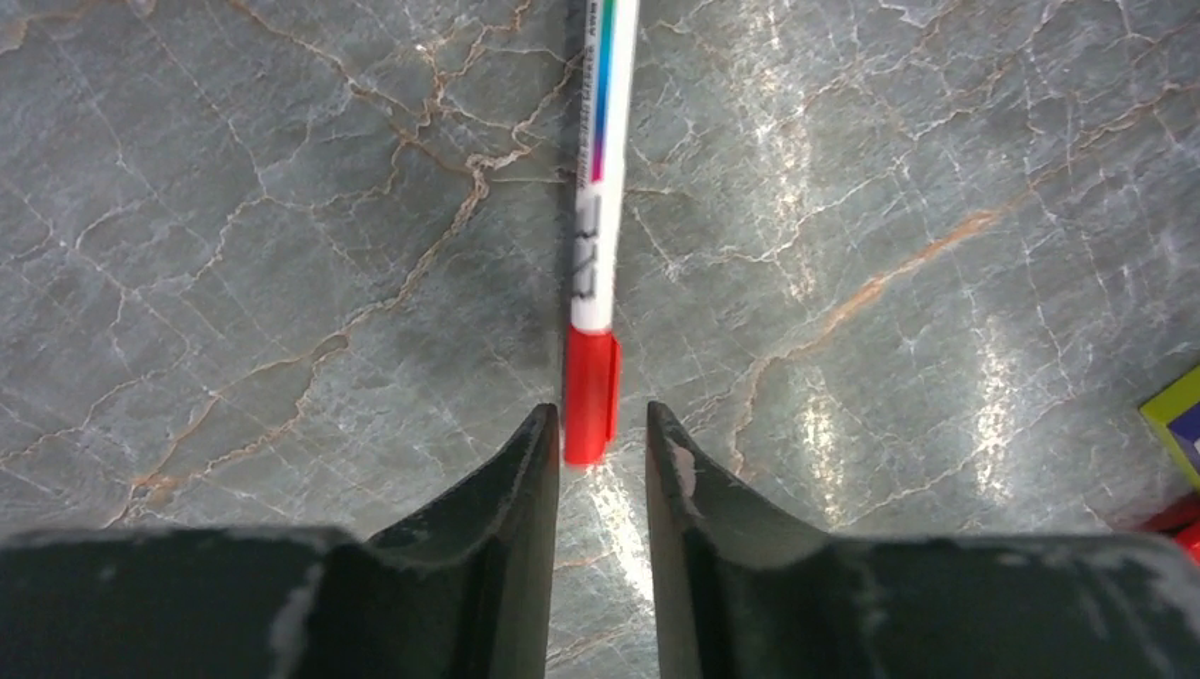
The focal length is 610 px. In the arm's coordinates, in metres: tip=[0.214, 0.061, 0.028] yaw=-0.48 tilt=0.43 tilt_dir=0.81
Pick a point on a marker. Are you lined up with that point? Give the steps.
Marker: at (593, 350)
Going straight down, the gripper lands at: (595, 392)
Offset right in the picture ≈ -0.001 m
Offset up in the picture ≈ 0.012 m
Picture right, in the arm's axes = (cos(yaw), sin(yaw)) = (cos(-0.48), sin(-0.48)) = (0.887, -0.462)
Picture up, in the arm's axes = (-sin(yaw), cos(yaw)) = (0.462, 0.887)
Move = offset right × picture right + offset up × picture up = -0.001 × (0.887, -0.462) + 0.012 × (0.462, 0.887) = (0.005, 0.011) m
New position = tip + move = (0.214, 0.061) + (0.005, 0.011) = (0.219, 0.072) m
Distance to move = √(0.005² + 0.011²) = 0.012 m
Lined up (within 0.02 m)? 0.012 < 0.02, so yes
